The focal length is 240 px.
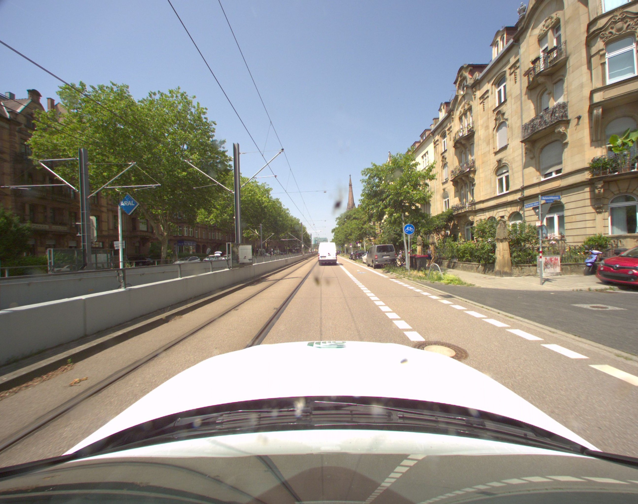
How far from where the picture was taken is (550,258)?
1112 centimetres

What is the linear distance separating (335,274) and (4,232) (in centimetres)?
2717

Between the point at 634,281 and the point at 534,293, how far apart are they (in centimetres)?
331

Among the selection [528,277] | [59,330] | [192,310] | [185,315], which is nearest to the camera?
[59,330]

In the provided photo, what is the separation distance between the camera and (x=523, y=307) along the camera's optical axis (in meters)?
6.18

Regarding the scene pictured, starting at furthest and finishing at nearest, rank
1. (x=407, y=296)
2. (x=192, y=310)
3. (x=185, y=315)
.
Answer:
(x=407, y=296) > (x=192, y=310) > (x=185, y=315)

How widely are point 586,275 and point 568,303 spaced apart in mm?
7035

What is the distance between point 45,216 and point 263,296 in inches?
1396

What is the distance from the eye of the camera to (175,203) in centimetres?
2757

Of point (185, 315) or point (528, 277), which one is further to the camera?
point (528, 277)

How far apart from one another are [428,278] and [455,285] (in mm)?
1765

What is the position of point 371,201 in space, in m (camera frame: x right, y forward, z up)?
(3.12, 15.47, 3.11)

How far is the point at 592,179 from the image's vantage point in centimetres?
1239

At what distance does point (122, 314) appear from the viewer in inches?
196

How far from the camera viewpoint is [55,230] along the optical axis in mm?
27355

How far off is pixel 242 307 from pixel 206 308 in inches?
43.4

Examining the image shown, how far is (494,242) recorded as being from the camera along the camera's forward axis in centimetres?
1198

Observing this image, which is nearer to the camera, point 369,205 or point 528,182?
point 369,205

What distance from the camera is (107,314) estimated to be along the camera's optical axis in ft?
15.2

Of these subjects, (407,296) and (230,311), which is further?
(407,296)

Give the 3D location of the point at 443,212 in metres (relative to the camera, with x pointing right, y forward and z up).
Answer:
(12.52, 24.96, 3.90)

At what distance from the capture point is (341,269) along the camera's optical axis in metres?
20.8

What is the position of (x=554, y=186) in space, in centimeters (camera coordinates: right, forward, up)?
(1424, 1469, 387)
